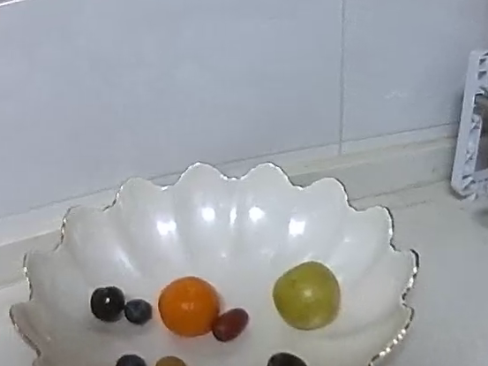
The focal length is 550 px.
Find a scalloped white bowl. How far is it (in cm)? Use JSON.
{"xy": [224, 215], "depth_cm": 47.4}
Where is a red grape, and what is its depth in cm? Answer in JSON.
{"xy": [230, 325], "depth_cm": 38.9}
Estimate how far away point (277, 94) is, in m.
0.486
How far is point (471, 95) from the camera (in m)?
0.491
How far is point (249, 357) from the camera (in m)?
0.381
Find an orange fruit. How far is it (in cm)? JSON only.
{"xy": [189, 305], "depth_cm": 38.1}
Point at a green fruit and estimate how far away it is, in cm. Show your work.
Location: (305, 296)
Endpoints: (293, 267), (323, 327)
Size in the image = √((323 - 293)² + (327 - 267)²) = 67 px
Actual size ≈ 4.8 cm
Depth = focal length × actual size / size in the image = 550 × 4.8 / 67 = 39.4 cm
